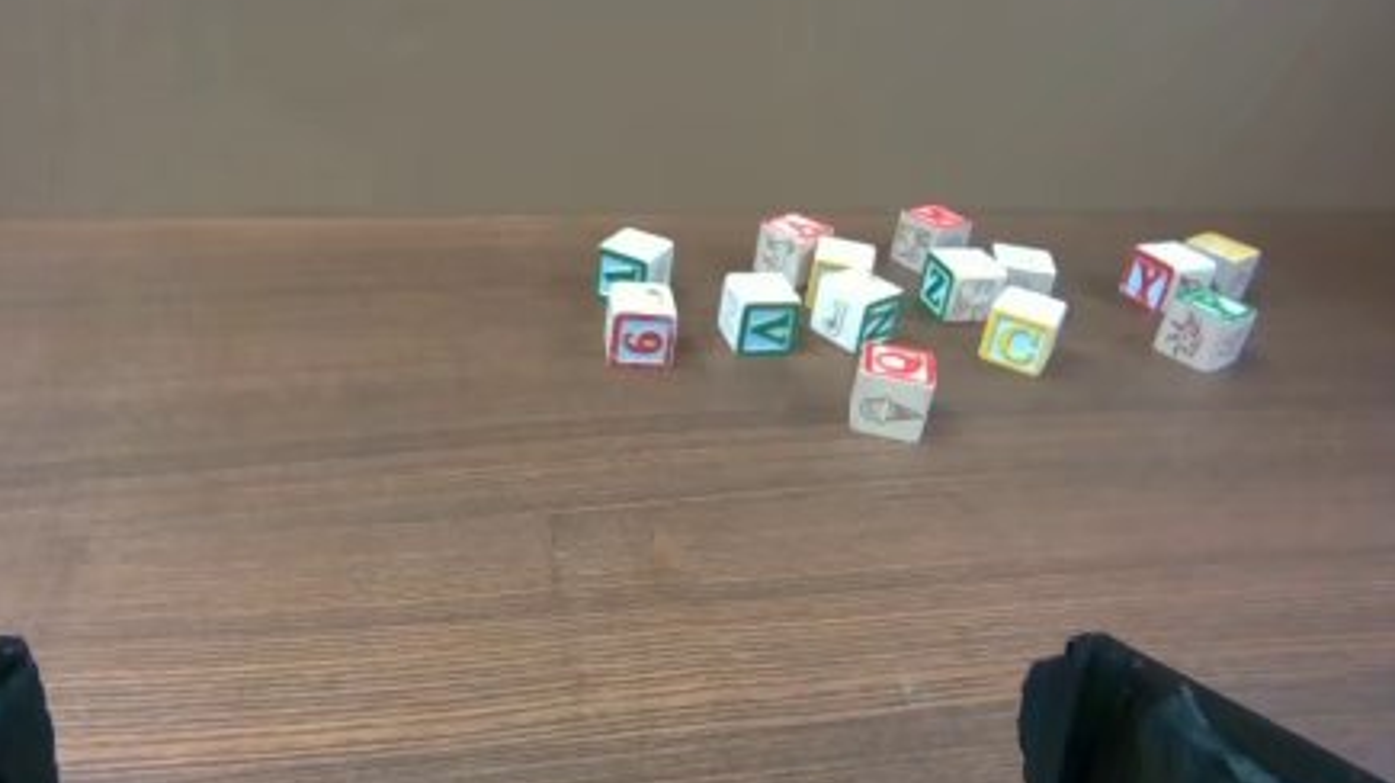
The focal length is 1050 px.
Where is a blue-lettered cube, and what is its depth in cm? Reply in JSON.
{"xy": [854, 316], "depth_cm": 51.1}
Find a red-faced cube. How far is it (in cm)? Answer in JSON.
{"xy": [639, 332], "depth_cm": 48.3}
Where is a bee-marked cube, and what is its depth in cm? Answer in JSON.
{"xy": [896, 370], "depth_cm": 44.2}
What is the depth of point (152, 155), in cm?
58.7
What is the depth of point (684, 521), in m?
0.393
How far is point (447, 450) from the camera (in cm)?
42.2
